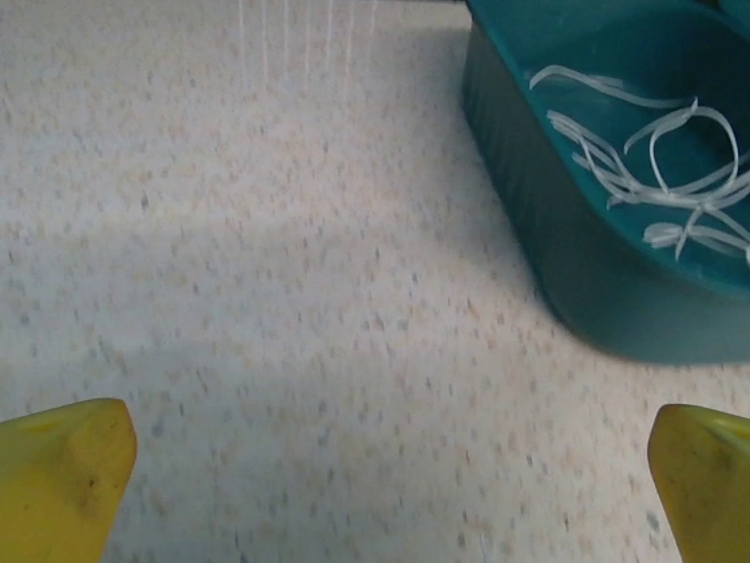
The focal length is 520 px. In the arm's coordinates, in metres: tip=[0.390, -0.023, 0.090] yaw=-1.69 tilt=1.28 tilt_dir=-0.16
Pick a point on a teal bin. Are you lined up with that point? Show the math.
Teal bin: at (651, 305)
Spot straight below the gripper: (352, 558)
Offset right in the image ≈ 0.092 m
Offset up in the image ≈ 0.066 m
Image right, in the arm's axes = (cos(yaw), sin(yaw)) = (cos(-1.69), sin(-1.69)) = (-0.119, -0.993)
Image up, in the arm's axes = (-sin(yaw), cos(yaw)) = (0.993, -0.119)
Move = offset right × image right + offset up × image up = 0.092 × (-0.119, -0.993) + 0.066 × (0.993, -0.119) = (0.055, -0.099) m
Goal = tip + move = (0.390, -0.023) + (0.055, -0.099) = (0.445, -0.122) m
Length of the move = √(0.055² + (-0.099)²) = 0.113 m
Lined up (within 0.02 m)? 0.113 ≥ 0.02, so no
